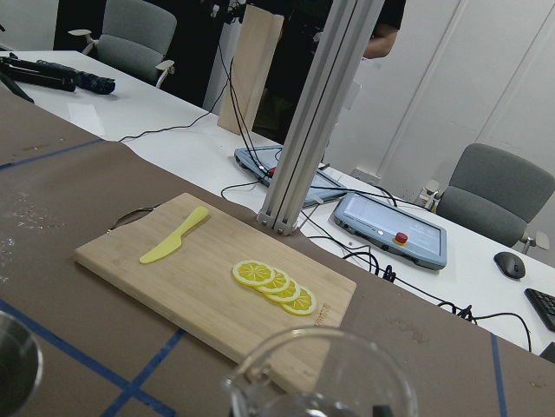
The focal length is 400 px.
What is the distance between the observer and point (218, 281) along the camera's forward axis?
1.744 ft

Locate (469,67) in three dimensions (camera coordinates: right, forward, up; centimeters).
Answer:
(104.4, 218.8, 76.3)

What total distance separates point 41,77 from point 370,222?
104.4cm

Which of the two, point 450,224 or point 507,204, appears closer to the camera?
point 450,224

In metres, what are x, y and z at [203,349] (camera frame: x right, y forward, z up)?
(-0.085, 0.452, -0.161)

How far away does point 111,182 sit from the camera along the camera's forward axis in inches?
27.02

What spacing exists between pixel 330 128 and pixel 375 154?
201.2cm

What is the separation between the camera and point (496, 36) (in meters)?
2.094

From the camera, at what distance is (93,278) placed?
49.1 centimetres

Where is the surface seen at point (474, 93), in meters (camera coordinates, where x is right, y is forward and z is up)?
(1.089, 2.224, 0.631)

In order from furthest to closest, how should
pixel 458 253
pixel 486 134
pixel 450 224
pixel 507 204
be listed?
pixel 486 134 > pixel 507 204 > pixel 450 224 > pixel 458 253

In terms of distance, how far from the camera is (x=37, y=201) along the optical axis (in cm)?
58.4

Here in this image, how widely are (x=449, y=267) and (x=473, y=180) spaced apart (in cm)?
117.0

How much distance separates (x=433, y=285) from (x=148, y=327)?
68.9cm

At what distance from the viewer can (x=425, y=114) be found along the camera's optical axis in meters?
2.350

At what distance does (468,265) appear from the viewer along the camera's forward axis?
42.03 inches

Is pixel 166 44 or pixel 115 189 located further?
pixel 166 44

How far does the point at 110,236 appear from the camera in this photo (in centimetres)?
53.8

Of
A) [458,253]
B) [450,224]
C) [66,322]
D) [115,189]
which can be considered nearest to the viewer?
[66,322]

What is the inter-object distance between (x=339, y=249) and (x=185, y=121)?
2.342ft

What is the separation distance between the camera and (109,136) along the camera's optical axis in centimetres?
105.4

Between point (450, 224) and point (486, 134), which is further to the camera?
point (486, 134)

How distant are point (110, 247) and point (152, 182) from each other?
0.741 ft
